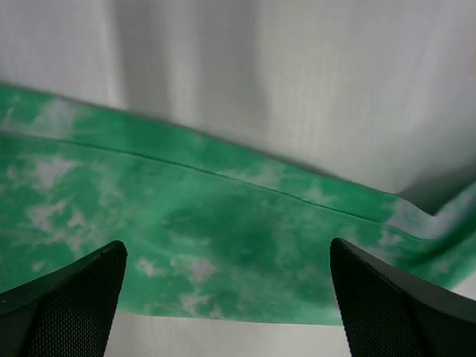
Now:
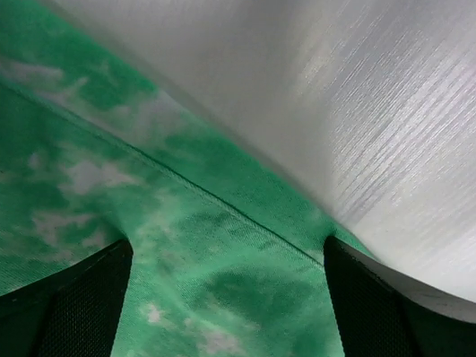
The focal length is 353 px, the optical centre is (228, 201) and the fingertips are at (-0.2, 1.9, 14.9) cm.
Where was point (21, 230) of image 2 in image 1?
[24, 226]
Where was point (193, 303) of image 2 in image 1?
[162, 244]
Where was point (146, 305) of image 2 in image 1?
[139, 262]
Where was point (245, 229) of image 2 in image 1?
[159, 168]
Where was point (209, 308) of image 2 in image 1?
[173, 242]
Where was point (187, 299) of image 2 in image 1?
[156, 242]
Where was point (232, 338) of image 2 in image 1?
[204, 260]
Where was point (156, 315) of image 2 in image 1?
[149, 267]
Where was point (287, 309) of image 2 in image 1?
[229, 220]
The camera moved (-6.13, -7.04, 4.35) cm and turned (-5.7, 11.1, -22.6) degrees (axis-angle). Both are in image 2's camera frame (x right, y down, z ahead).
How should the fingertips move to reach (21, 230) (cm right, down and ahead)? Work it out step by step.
Same point in image 1: (24, 226)
Lens distortion: small
Without the rotation = (24, 226) rotated by (5.7, -11.1, 22.6) degrees = (-66, 85)
Shift in y = 85 − 230 = -145 px
Pixels from centre = 85 − 201 = -116 px
Depth = (focal length × move down − pixels from centre × move ahead) / shift = (353 × (-7.04) − (-116) × 4.35) / (-145) = (-2485.12 − (-504.6)) / (-145) = -1980.52 / (-145) = 13.7 cm
Right of the camera = (x − centre x) × depth / focal length = (21 − 228) × 13.7 / 353 = -8.0 cm
Down from the camera = (y − centre y) × depth / focal length = (230 − 201) × 13.7 / 353 = 1.1 cm
Offset = (right, down, depth) − fingertips = (-8.0, 1.1, 13.7) − (-0.2, 1.9, 14.9) = (-7.8, -0.8, -1.2) cm
Is that point where the fingertips would close? no
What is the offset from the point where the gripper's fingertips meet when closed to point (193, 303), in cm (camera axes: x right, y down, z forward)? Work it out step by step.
Same point in image 1: (162, 244)
Lens distortion: small
Without the rotation = (162, 244) rotated by (5.7, -11.1, 22.6) degrees = (84, 167)
Shift in y = 167 − 303 = -136 px
Pixels from centre = 167 − 201 = -34 px
Depth = (focal length × move down − pixels from centre × move ahead) / shift = (353 × (-7.04) − (-34) × 4.35) / (-136) = (-2485.12 − (-147.9)) / (-136) = -2337.22 / (-136) = 17.2 cm
Right of the camera = (x − centre x) × depth / focal length = (193 − 228) × 17.2 / 353 = -1.7 cm
Down from the camera = (y − centre y) × depth / focal length = (303 − 201) × 17.2 / 353 = 5.0 cm
Offset = (right, down, depth) − fingertips = (-1.7, 5.0, 17.2) − (-0.2, 1.9, 14.9) = (-1.5, 3.1, 2.3) cm
Is that point where the fingertips would close? no
